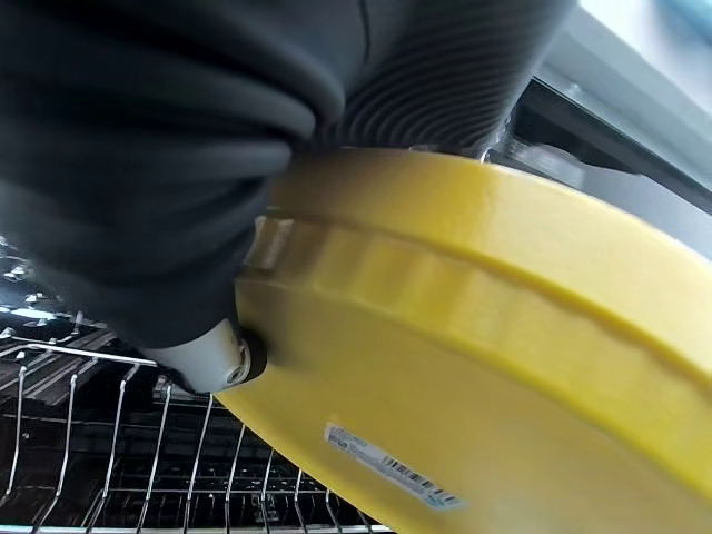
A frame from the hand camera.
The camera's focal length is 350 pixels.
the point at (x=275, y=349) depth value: 11.2 cm.
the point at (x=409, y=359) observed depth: 8.3 cm.
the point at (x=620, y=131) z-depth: 27.5 cm.
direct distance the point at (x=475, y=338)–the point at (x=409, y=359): 1.9 cm.
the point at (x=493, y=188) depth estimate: 7.2 cm.
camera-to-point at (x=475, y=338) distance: 6.8 cm.
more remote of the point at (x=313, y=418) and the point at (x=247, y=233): The point at (x=313, y=418).
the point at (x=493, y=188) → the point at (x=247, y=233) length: 5.2 cm.
